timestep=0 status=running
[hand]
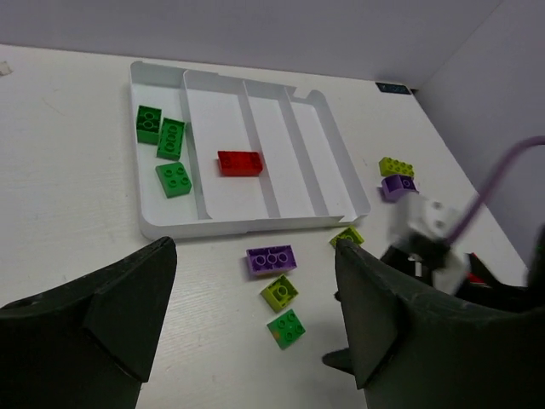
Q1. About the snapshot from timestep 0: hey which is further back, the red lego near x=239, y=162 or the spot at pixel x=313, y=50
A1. The spot at pixel x=313, y=50.

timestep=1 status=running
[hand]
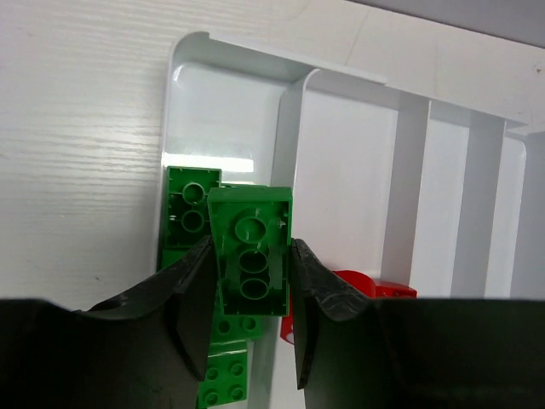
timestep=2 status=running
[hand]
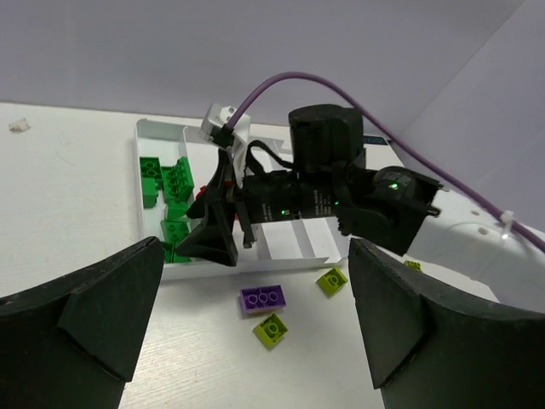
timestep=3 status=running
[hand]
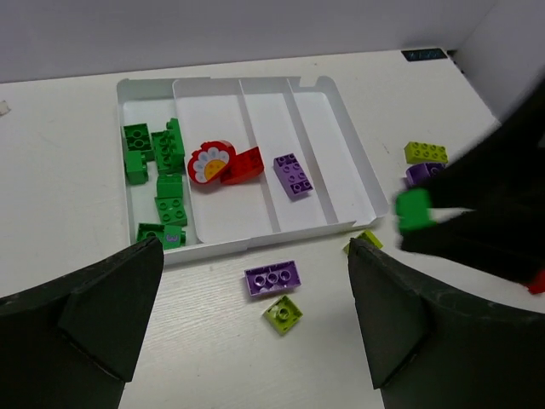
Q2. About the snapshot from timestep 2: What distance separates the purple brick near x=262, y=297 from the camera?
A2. That's 469 millimeters.

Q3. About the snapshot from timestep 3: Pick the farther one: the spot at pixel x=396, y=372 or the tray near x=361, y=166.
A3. The tray near x=361, y=166 sits farther back.

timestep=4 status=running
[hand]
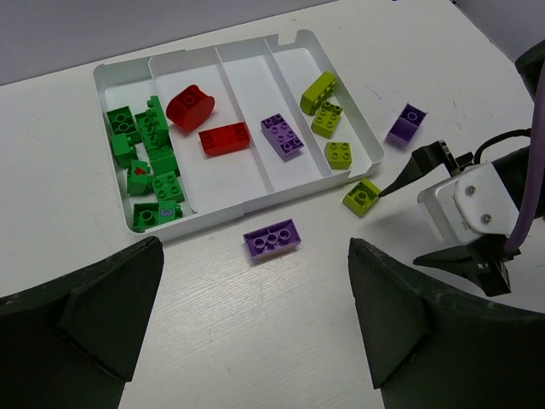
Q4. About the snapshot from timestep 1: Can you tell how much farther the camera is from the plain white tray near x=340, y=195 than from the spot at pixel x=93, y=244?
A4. That's about 50 millimeters.

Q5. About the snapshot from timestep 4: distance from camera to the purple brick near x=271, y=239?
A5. Estimated at 409 millimeters.

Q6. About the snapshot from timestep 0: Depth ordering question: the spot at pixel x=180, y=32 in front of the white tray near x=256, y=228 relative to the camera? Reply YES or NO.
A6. NO

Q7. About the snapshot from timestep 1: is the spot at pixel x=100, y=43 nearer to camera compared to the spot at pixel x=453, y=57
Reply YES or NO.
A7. YES

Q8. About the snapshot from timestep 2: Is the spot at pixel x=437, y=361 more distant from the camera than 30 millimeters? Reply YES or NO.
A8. YES

